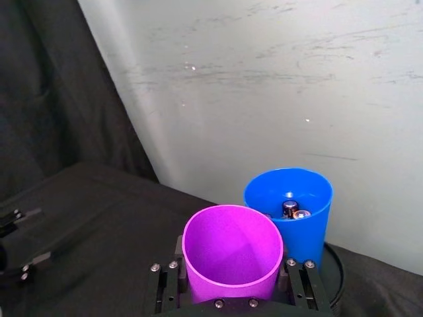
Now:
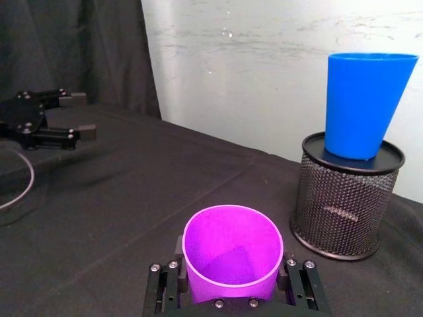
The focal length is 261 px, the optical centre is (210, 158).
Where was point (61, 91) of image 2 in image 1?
[15, 213]
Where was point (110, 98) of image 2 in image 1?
[93, 148]
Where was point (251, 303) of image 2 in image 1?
on the gripper
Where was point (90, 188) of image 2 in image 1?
[67, 297]
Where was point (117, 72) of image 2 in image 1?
[94, 123]
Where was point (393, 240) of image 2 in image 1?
out of view
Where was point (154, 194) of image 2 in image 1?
[128, 297]
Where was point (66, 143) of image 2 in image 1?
[23, 282]
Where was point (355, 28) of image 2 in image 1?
[312, 50]
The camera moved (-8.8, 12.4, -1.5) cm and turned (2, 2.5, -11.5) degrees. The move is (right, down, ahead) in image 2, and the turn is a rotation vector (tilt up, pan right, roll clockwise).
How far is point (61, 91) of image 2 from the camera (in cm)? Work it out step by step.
Same point in image 1: (15, 213)
Lens distortion: small
Without the rotation = (15, 213) rotated by (-2, -2.5, 11.5) degrees = (-13, 182)
Disparity in y = 182 − 91 = 91 px
Pixels from centre = 182 − 158 = 24 px
Depth = (focal length × move down − pixels from centre × move ahead) ÷ disparity = (261 × 12.4 − 24 × (-1.5)) ÷ 91 = (3236.4 − (-36)) ÷ 91 = 3272.4 ÷ 91 = 36.0 cm
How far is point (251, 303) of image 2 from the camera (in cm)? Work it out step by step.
Same point in image 1: it moves with the camera, so can't triangulate
Depth ≈ 10.5 cm
